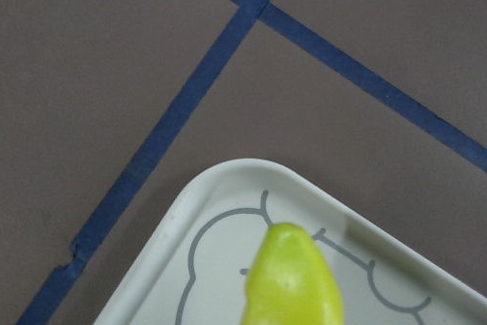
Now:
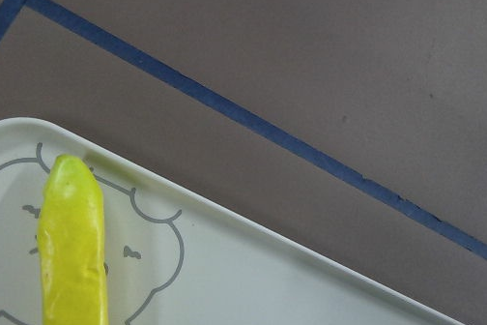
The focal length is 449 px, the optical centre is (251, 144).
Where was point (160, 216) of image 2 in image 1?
[404, 303]
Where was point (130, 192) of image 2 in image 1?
[368, 267]
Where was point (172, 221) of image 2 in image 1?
[418, 312]
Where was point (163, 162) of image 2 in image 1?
[410, 229]
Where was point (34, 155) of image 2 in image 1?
[258, 205]
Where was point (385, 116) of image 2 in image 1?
out of view
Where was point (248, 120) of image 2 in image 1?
out of view
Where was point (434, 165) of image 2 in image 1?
out of view
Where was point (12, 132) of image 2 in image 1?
[237, 174]
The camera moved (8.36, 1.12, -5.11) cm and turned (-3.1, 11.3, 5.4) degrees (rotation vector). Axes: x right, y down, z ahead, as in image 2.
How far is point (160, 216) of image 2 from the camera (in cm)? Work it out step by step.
Match in image 1: (404, 303)
Lens distortion: small
Without the rotation = (404, 303) rotated by (3.1, -11.3, -5.4) degrees = (321, 259)
Parallax in x = 321 − 160 = 161 px
Pixels from centre = 321 − 251 = 70 px
Depth = (focal length × move right − pixels from centre × move ahead) / parallax = (449 × 8.36 − 70 × (-5.11)) / 161 = (3753.64 − (-357.7)) / 161 = 4111.34 / 161 = 25.5 cm
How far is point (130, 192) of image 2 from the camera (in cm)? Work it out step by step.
Match in image 1: (368, 267)
Lens distortion: small
Without the rotation = (368, 267) rotated by (3.1, -11.3, -5.4) degrees = (286, 231)
Parallax in x = 286 − 130 = 156 px
Pixels from centre = 286 − 251 = 35 px
Depth = (focal length × move right − pixels from centre × move ahead) / parallax = (449 × 8.36 − 35 × (-5.11)) / 156 = (3753.64 − (-178.85)) / 156 = 3932.49 / 156 = 25.2 cm
